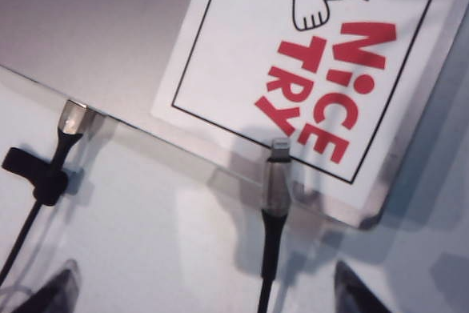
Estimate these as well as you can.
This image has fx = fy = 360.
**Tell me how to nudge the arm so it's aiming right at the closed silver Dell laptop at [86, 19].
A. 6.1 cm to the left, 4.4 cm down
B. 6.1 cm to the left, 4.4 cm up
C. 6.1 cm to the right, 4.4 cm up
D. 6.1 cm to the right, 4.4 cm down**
B. 6.1 cm to the left, 4.4 cm up

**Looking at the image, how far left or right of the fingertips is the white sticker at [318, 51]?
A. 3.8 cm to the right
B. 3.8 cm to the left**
A. 3.8 cm to the right

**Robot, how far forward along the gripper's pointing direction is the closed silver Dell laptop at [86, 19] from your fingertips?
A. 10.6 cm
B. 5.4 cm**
A. 10.6 cm

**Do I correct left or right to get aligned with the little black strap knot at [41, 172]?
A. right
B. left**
B. left

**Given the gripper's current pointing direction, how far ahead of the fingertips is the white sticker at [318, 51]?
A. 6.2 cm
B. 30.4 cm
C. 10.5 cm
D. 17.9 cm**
A. 6.2 cm

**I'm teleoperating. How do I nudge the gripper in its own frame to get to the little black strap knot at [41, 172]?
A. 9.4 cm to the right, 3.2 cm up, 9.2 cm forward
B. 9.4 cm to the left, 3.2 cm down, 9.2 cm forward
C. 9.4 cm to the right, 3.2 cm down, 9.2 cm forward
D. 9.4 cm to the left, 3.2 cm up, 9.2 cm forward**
B. 9.4 cm to the left, 3.2 cm down, 9.2 cm forward

